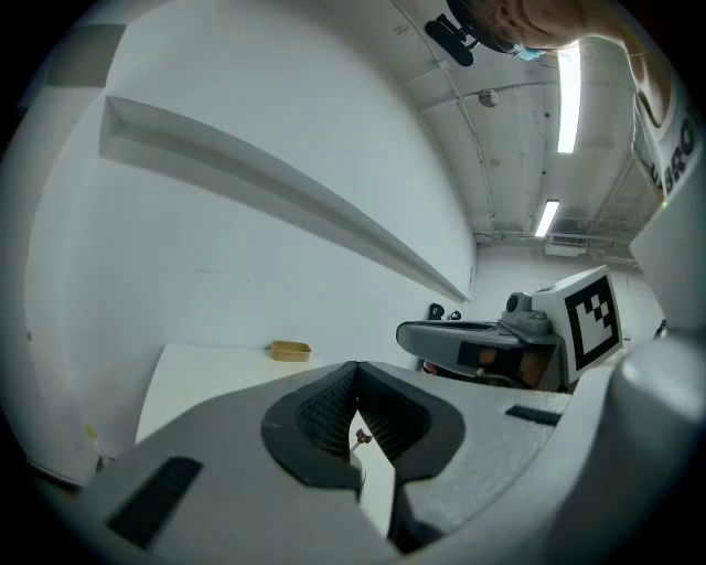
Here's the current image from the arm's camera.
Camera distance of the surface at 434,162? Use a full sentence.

Measured from the camera, the surface at 434,162 is 152.5cm away.

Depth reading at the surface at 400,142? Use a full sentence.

From the lens, the surface at 400,142 is about 103.0cm away.

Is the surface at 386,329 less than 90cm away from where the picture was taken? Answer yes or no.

no

